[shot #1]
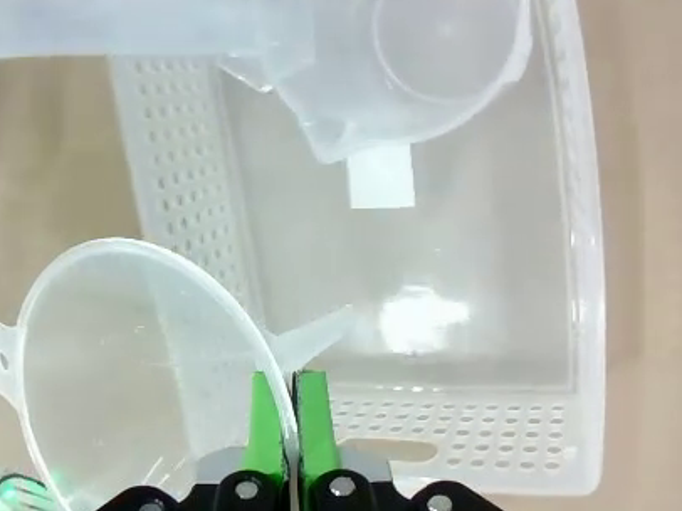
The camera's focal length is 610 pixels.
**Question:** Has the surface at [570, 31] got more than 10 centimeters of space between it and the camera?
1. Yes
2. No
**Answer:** 1

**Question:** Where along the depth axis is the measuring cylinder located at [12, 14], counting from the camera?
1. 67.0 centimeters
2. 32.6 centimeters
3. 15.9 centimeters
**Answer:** 3

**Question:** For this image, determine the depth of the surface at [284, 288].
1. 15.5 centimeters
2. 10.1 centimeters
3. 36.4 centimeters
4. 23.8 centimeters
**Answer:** 3

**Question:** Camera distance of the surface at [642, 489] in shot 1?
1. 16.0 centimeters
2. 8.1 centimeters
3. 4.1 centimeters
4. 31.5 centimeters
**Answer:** 4

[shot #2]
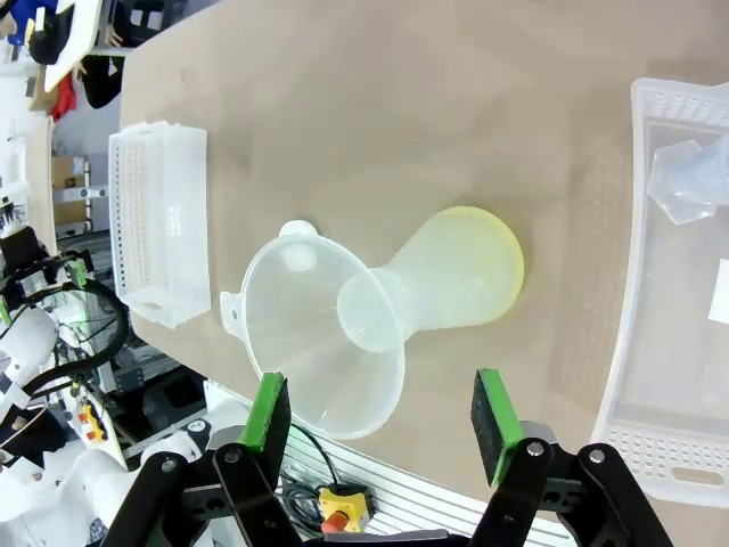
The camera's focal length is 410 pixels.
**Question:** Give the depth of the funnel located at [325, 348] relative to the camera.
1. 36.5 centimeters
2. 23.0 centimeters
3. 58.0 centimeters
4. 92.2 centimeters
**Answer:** 2

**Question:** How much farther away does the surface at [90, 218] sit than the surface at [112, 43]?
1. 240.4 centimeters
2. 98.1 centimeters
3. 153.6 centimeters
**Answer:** 3

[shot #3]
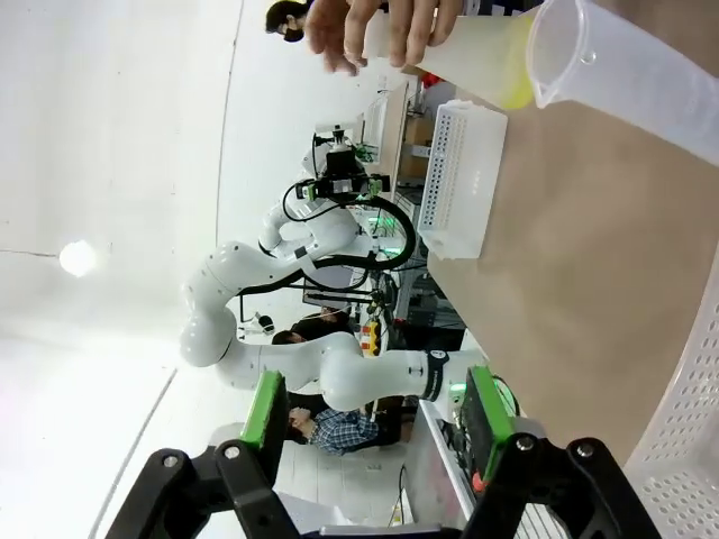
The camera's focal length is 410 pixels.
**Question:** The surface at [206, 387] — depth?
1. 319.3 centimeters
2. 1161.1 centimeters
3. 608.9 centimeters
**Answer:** 1

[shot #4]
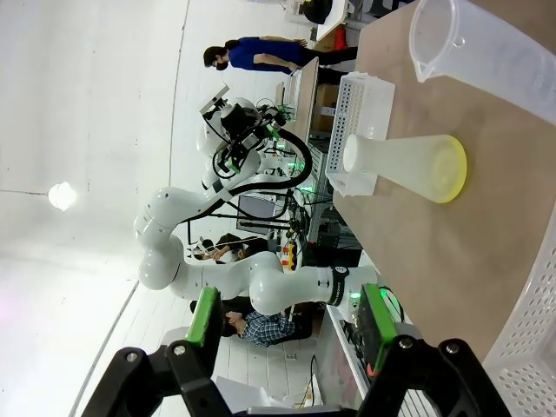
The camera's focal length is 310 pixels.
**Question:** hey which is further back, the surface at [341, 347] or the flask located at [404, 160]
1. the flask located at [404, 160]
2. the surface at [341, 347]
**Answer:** 2

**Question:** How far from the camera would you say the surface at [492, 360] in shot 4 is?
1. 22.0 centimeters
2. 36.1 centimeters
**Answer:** 1

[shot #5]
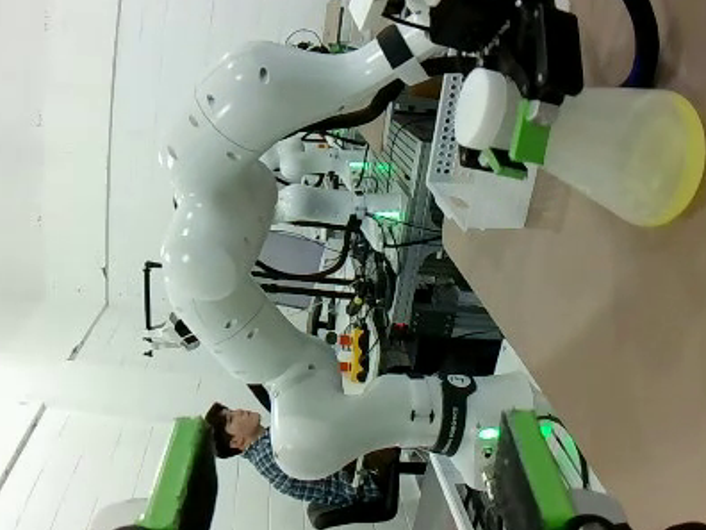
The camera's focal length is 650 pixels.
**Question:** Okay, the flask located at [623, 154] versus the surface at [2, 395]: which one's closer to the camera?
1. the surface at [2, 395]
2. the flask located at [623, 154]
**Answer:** 2

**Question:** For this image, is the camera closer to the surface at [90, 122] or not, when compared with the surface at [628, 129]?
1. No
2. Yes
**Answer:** 1

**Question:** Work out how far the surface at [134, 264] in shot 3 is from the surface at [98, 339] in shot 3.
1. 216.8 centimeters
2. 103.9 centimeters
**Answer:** 2

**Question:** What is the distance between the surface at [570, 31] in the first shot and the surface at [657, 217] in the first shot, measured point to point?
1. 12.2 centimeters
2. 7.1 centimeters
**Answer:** 1

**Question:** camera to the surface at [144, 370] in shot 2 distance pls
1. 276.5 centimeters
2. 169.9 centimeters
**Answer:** 2

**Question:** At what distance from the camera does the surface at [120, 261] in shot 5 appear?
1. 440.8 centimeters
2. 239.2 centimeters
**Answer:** 1

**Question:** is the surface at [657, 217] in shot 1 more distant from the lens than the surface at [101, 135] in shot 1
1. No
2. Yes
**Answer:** 1

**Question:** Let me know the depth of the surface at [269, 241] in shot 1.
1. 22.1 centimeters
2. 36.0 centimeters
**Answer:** 2

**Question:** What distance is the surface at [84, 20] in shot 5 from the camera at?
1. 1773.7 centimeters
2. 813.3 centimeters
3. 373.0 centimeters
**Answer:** 3

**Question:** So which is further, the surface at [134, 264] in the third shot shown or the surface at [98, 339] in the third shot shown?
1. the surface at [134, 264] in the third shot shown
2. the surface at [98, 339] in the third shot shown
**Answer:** 1

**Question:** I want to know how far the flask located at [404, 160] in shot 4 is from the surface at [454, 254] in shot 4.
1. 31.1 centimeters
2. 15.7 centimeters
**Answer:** 2

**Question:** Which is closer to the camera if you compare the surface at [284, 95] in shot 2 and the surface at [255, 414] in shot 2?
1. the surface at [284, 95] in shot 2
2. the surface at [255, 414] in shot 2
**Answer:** 2

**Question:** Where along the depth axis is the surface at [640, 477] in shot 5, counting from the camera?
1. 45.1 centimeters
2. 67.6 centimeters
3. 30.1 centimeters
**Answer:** 1

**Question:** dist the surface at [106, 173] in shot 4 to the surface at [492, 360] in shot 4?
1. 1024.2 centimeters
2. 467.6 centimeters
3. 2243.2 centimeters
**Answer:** 2

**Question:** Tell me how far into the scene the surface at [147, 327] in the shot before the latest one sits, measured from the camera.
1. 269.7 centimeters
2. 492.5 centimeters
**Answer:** 1

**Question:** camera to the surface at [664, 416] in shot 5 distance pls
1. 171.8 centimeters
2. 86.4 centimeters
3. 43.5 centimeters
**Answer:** 3

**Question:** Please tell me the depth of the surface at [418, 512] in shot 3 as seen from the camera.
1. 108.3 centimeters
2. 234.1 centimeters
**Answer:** 1

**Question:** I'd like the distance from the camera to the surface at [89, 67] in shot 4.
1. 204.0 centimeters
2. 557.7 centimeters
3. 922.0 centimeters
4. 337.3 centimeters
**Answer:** 4

